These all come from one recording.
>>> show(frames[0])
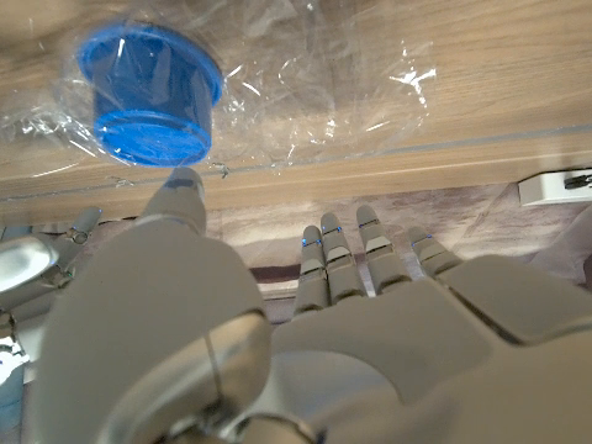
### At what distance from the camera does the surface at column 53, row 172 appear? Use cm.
36.6

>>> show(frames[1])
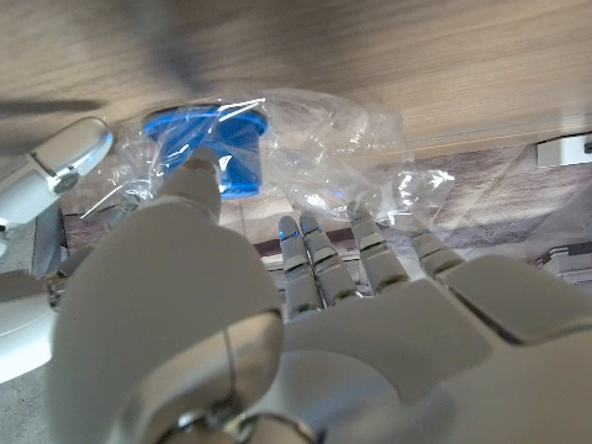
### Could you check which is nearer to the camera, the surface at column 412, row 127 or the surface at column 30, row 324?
surface at column 30, row 324

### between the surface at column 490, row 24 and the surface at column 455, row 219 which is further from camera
surface at column 455, row 219

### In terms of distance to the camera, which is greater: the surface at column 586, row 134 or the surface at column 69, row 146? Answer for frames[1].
surface at column 586, row 134

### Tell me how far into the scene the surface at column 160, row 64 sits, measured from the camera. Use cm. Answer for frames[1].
11.3

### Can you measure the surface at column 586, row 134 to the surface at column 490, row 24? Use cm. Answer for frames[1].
56.3

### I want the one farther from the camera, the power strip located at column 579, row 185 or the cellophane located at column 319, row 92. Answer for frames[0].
power strip

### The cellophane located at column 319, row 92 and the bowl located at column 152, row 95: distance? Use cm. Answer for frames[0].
12.0

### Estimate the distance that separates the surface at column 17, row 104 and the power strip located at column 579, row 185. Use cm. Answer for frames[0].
73.2

